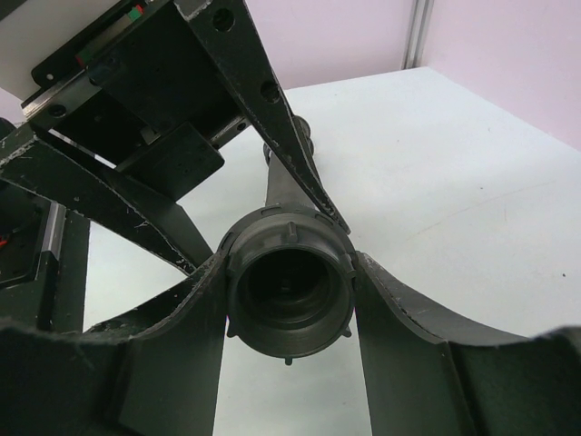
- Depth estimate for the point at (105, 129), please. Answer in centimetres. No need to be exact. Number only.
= 15
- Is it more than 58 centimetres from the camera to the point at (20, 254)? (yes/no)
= no
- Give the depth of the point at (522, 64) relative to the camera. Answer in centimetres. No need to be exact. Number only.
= 56
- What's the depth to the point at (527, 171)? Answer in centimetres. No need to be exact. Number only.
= 51
